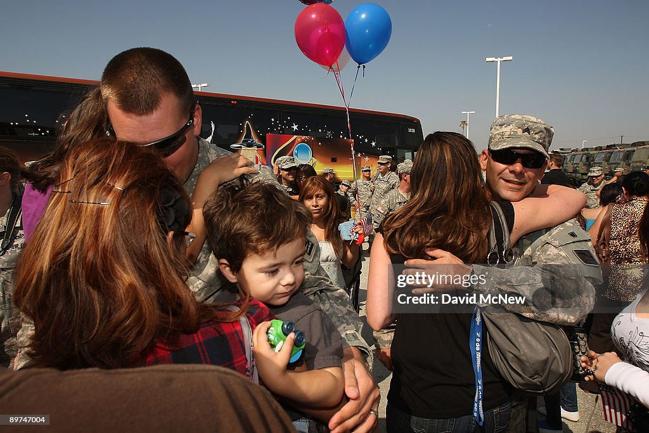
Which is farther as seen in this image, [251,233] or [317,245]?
[317,245]

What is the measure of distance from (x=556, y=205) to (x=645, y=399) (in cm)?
90

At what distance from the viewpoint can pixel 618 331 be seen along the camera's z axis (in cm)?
191

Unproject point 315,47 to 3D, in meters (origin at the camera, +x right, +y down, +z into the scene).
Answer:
(-0.12, -2.40, 5.47)

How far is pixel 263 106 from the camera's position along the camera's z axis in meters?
10.7

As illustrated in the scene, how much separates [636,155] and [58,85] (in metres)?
21.5

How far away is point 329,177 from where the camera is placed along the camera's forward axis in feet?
31.7

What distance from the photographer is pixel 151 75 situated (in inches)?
54.8

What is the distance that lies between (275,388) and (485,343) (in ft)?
3.30

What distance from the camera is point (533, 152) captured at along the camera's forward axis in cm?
181

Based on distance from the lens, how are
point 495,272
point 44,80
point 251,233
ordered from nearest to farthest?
point 251,233 < point 495,272 < point 44,80

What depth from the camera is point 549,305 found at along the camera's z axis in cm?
150

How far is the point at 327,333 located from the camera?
133 centimetres

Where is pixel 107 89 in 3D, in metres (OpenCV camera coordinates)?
(-0.79, -0.46, 1.40)

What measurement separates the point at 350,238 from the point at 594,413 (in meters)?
2.79

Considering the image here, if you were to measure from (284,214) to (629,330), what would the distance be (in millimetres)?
1744

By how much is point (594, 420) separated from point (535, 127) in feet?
9.38

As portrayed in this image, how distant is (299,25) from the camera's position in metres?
5.37

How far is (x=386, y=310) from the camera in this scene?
1854 millimetres

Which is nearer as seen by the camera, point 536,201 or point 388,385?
point 536,201

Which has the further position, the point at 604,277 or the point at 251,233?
the point at 604,277

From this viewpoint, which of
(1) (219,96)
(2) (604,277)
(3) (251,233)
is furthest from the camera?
(1) (219,96)

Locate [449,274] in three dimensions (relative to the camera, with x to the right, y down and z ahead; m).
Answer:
(0.53, 0.24, 1.63)
